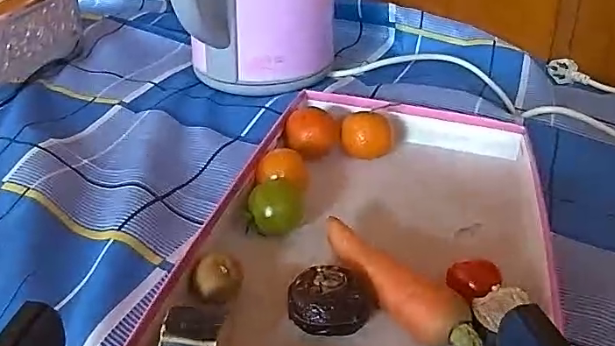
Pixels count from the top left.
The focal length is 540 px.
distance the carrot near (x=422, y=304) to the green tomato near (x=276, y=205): 4 inches
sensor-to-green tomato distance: 12 inches
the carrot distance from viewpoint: 10 inches
